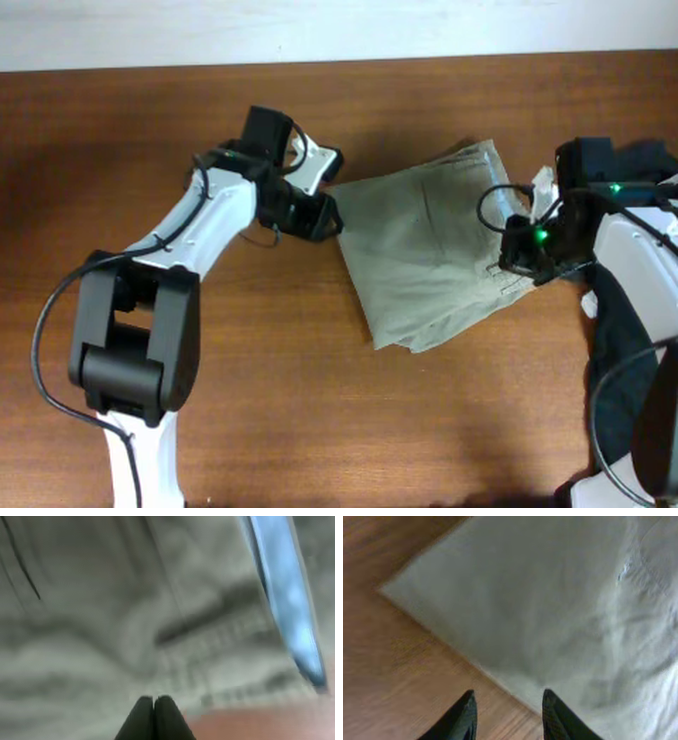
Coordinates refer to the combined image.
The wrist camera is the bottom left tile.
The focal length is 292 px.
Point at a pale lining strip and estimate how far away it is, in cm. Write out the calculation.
Location: (275, 576)
Edge pixels: (257, 569), (302, 556)
Apparent span = sqrt((302 - 257)**2 + (569 - 556)**2) = 47 px
Actual span ~ 2.2 cm
Depth = focal length * actual span / apparent span = 292 * 2.2 / 47 = 13.7 cm
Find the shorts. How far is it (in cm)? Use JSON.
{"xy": [51, 576], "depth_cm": 18.9}
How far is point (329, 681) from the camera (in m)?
0.152
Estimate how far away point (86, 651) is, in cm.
19.7
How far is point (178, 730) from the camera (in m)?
0.067
